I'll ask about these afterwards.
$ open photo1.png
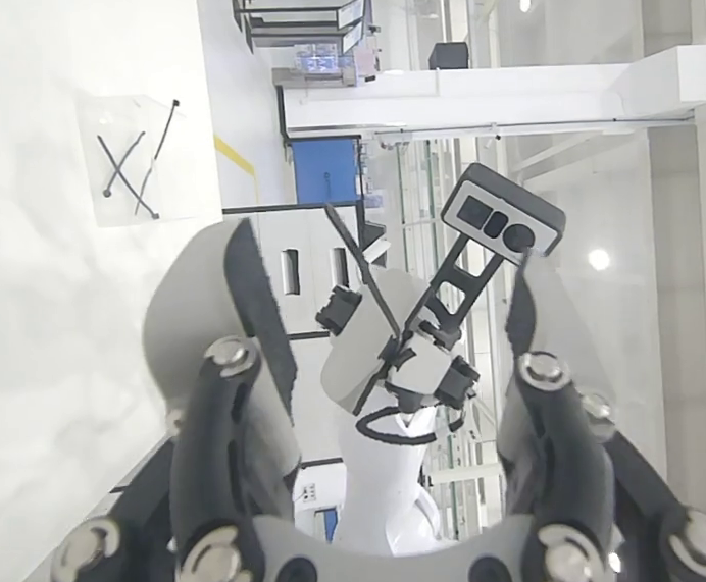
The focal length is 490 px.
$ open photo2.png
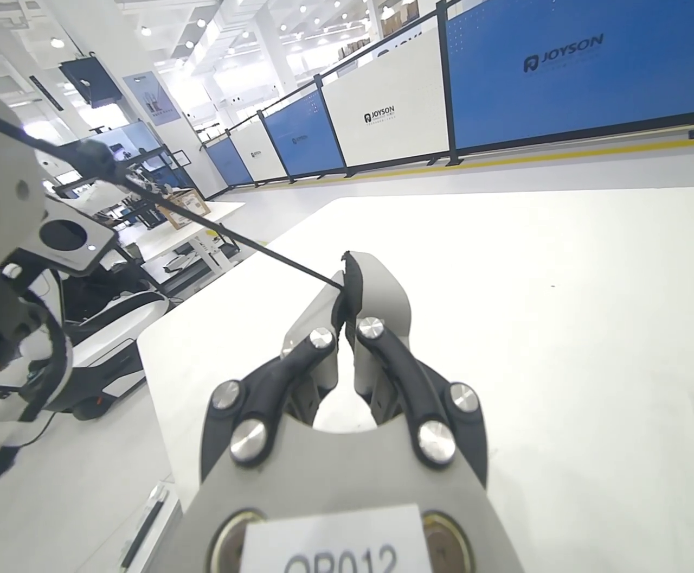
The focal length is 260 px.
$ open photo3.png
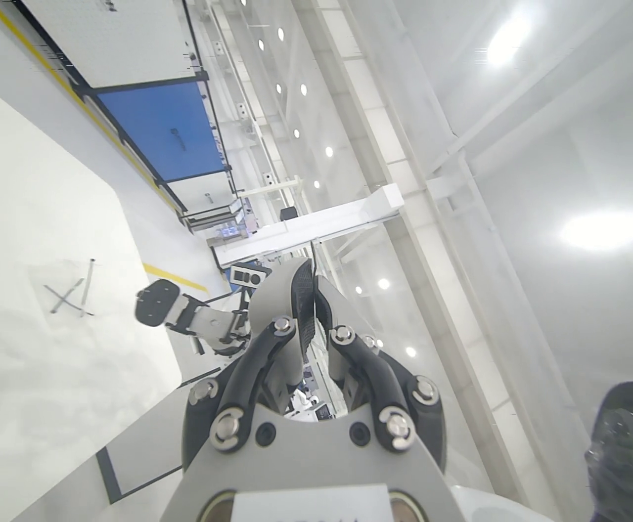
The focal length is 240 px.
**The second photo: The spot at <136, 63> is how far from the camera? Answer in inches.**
143.3

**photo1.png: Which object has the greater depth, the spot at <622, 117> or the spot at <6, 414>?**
spot at <622, 117>

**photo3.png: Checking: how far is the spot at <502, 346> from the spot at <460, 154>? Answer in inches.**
90.1

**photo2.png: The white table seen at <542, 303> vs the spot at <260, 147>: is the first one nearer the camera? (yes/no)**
Yes.

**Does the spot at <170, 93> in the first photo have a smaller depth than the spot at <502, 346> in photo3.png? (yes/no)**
Yes.

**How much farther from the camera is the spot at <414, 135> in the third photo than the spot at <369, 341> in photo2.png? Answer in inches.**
107.3

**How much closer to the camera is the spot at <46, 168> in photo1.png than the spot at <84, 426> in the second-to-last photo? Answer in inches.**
42.4

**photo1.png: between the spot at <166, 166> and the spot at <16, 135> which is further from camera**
spot at <166, 166>

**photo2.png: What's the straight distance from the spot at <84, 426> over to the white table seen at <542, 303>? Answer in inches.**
88.1

